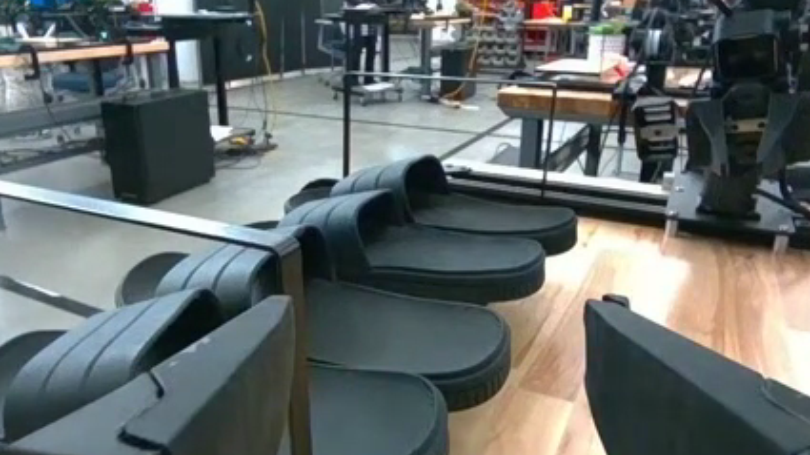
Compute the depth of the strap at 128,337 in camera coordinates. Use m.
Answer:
0.275 m.
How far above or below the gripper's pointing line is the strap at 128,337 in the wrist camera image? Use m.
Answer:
0.087 m down.
